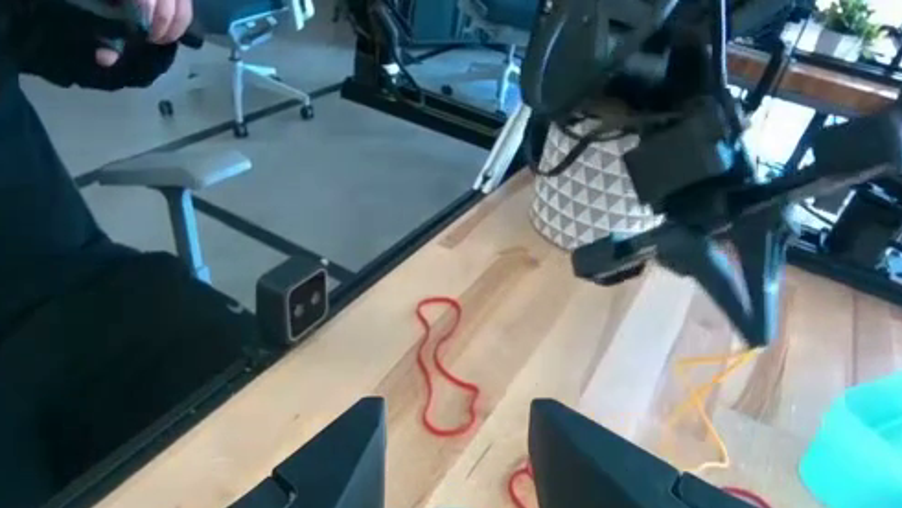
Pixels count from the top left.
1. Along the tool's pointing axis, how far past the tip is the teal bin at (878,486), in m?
About 0.197 metres.
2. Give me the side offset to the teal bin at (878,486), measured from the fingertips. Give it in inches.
Right by 10.3 inches.
